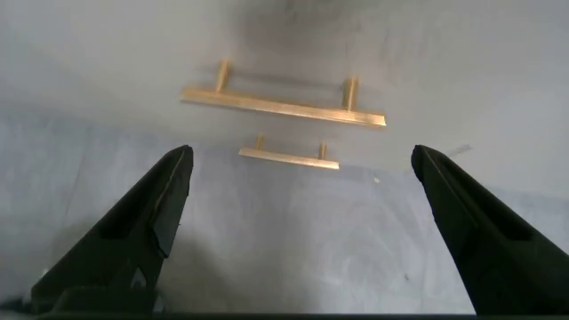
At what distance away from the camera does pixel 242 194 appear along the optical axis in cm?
61.8

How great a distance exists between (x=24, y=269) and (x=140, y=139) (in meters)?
0.369

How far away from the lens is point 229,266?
0.591 m

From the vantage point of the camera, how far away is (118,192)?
638mm

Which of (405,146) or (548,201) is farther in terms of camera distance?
(548,201)

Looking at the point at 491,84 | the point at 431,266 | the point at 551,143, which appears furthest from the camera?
the point at 431,266

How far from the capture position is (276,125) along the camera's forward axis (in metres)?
0.364

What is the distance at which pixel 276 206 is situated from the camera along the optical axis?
612 mm

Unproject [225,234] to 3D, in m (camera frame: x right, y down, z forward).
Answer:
(-0.121, 0.158, 0.603)

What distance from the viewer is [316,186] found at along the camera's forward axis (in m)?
0.619

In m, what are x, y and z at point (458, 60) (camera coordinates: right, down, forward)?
(0.106, -0.059, 0.175)

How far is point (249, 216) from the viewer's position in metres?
0.609

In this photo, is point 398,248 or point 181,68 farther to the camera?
point 398,248

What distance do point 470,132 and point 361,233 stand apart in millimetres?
362

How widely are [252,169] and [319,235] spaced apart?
0.196m

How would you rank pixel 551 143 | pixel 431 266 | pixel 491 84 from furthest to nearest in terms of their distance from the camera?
pixel 431 266, pixel 551 143, pixel 491 84

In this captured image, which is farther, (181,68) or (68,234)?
(68,234)

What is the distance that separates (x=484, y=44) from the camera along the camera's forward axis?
0.517ft

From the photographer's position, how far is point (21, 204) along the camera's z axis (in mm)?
648

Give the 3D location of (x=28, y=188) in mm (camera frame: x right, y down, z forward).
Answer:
(-578, 68, 653)

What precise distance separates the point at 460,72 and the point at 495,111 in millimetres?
75

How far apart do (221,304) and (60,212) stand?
41.3 cm

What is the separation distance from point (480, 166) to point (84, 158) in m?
0.764
